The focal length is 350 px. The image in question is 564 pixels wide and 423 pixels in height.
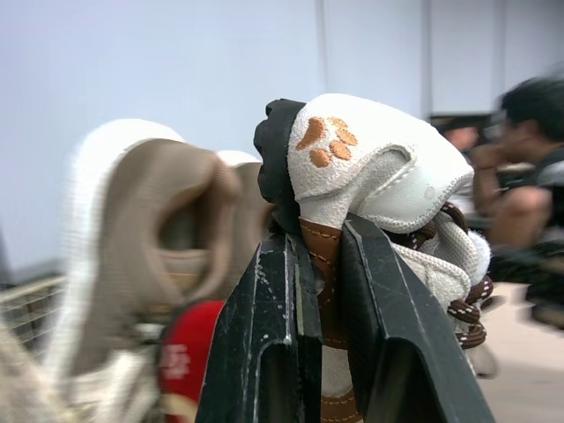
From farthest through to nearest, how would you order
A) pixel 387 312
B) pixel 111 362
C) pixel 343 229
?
pixel 111 362 > pixel 343 229 > pixel 387 312

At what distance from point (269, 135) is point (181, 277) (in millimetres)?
143

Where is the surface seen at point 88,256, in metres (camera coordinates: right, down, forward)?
(-0.114, 0.029, 0.202)

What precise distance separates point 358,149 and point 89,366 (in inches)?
7.05

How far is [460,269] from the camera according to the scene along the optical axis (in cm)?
9.4

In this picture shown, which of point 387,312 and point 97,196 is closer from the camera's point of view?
point 387,312

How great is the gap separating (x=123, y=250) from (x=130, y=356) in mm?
55

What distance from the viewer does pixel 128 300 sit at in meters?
0.183

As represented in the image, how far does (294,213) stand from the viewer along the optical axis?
8.9cm

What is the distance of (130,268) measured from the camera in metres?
0.183

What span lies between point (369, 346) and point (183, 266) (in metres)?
0.169

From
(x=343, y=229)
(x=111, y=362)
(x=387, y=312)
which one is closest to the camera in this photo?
(x=387, y=312)

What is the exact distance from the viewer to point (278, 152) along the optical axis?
90mm

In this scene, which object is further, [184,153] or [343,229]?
[184,153]

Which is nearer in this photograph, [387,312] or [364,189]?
[387,312]

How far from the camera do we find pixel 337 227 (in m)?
0.084

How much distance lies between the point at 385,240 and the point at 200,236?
0.174 metres

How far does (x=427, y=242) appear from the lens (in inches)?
4.16

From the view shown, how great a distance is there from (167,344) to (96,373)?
3.6cm

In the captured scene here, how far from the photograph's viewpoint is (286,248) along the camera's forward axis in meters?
0.077

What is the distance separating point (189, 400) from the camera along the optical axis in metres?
0.172

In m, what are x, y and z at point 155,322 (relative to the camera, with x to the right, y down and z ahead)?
(-0.072, 0.065, 0.196)

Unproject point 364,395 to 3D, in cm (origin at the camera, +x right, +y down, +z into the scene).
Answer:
(1.5, 3.5, 6.4)
